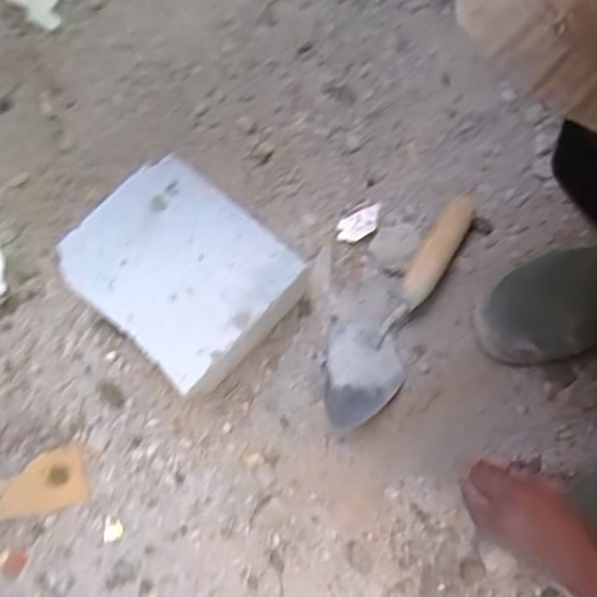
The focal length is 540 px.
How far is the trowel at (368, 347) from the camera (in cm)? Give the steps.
Endpoints: (453, 199), (355, 428)
Physical span ≈ 25.6 cm
Span in the image = √((453 - 355)² + (428 - 199)²) = 249 px
Distance = focal length × physical span / span in the image = 540 × 25.6 / 249 = 55.5 cm
